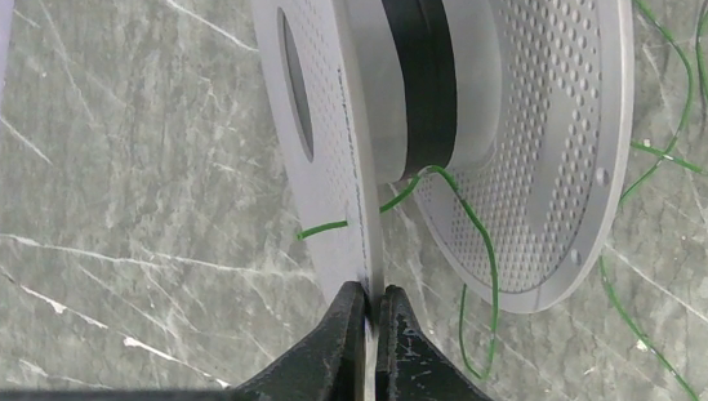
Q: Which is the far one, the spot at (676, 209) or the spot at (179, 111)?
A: The spot at (179, 111)
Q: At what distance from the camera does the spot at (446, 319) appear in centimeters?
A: Approx. 30.4 centimetres
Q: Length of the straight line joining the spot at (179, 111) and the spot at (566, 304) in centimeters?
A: Approx. 27.1 centimetres
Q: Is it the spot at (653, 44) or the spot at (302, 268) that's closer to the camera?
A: The spot at (653, 44)
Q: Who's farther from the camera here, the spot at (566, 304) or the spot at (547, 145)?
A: The spot at (566, 304)
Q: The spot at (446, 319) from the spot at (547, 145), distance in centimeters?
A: Approx. 16.7 centimetres
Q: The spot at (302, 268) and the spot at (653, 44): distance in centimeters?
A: Approx. 22.6 centimetres
